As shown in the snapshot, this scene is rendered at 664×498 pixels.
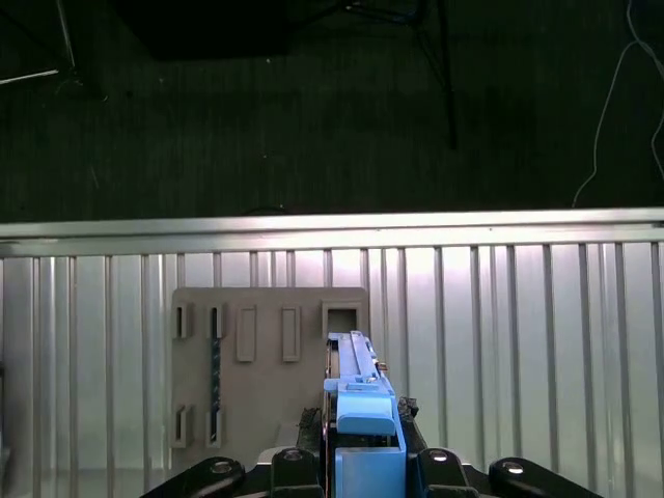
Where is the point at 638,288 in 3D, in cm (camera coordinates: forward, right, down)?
(44.4, 33.5, 3.9)

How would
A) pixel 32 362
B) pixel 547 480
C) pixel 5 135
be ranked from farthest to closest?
pixel 5 135 > pixel 32 362 > pixel 547 480

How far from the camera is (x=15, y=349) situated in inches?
17.27

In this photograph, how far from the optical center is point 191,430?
42.0 centimetres

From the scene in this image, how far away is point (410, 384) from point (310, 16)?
3.810 ft

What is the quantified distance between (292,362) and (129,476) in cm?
21.5

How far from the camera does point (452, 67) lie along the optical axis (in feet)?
4.23

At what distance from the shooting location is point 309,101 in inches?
50.34

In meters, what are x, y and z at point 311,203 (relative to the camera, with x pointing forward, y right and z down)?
(1.270, -0.063, -0.154)

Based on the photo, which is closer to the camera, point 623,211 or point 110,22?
point 623,211

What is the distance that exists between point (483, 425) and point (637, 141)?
131.1 cm

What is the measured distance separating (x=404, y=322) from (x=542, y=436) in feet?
0.64

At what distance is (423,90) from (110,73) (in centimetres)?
98.5

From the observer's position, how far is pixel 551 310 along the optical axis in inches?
17.44

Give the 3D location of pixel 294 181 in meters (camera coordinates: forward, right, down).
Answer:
(1.272, -0.118, -0.225)

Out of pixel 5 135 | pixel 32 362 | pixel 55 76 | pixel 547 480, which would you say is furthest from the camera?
pixel 5 135

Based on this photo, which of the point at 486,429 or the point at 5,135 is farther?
the point at 5,135

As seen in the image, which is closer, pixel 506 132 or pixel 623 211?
pixel 623 211

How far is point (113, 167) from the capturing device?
126.8 cm

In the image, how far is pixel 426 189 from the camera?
1.28 metres

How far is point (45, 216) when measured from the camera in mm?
1260

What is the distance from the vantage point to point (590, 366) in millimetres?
441

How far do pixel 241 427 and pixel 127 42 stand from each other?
51.96 inches
